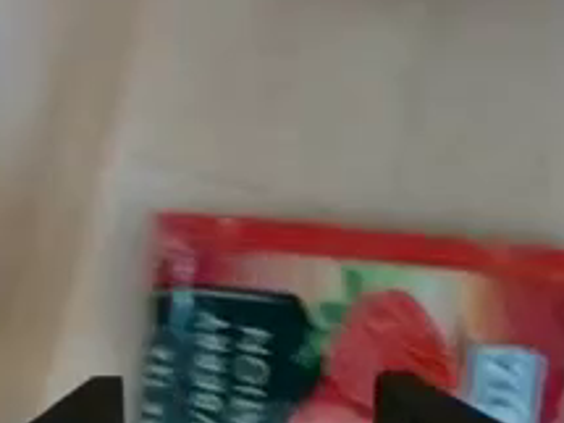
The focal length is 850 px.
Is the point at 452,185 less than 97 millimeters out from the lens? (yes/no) no
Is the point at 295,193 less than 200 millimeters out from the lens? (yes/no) yes
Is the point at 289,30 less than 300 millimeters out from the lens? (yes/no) yes
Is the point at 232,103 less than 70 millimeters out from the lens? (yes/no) no
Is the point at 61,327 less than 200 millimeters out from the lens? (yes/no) yes
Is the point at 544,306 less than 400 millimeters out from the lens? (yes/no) yes
